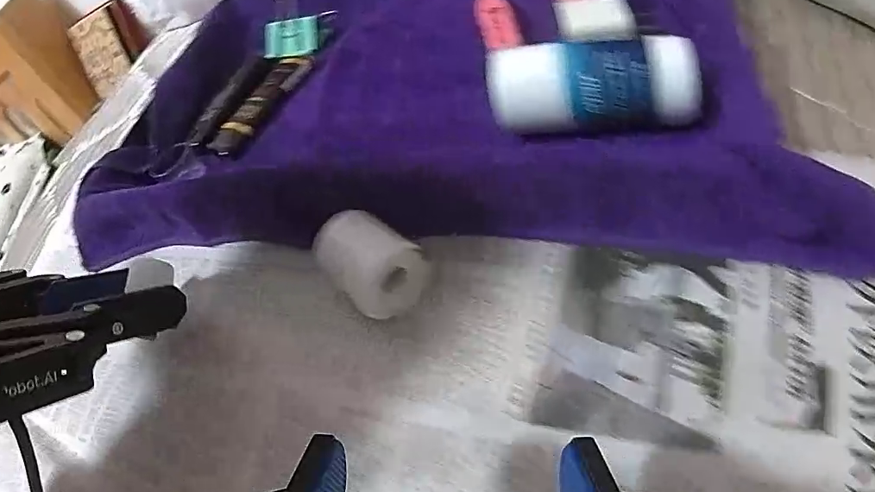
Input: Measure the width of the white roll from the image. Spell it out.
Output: three centimetres
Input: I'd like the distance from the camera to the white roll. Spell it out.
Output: eighteen centimetres
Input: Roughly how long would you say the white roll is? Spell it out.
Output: four centimetres
